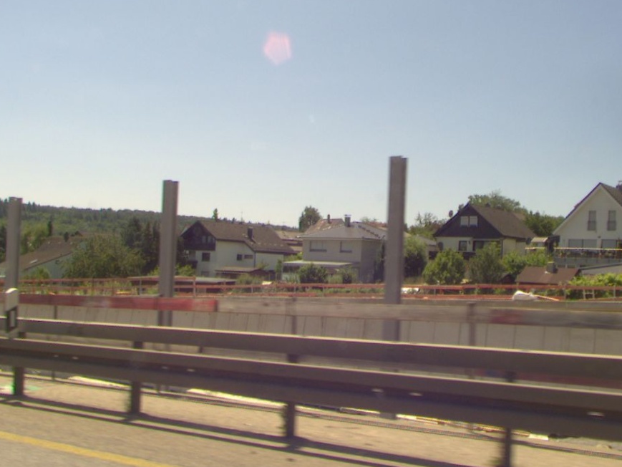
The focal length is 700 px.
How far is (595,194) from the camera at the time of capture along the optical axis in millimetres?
77214

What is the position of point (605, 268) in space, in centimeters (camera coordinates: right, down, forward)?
(2692, 310, 6347)

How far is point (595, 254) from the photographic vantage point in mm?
74287

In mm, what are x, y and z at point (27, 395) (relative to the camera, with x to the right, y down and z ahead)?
(-3378, 1861, 8387)

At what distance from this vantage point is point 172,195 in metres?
14.0

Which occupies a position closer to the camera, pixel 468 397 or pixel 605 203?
pixel 468 397

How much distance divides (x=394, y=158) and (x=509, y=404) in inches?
881

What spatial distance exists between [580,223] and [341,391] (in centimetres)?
5233

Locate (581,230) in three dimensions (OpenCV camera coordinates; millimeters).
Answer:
(30277, -266, 78032)

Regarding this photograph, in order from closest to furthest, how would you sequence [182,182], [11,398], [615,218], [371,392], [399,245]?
[11,398]
[399,245]
[182,182]
[371,392]
[615,218]

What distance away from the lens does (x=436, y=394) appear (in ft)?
107

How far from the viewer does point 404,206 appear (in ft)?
37.3

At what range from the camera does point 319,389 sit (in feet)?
118

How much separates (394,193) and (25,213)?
9892mm

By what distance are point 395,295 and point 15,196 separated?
398 inches

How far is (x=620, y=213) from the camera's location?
75417 mm

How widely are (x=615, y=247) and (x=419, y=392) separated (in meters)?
51.3

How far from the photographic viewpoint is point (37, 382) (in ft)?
31.2

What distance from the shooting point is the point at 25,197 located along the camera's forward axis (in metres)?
17.0

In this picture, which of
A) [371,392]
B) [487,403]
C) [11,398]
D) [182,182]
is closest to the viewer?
[11,398]

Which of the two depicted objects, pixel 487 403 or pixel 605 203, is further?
pixel 605 203

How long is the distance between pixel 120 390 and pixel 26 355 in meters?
1.30

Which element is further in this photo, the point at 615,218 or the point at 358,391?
the point at 615,218
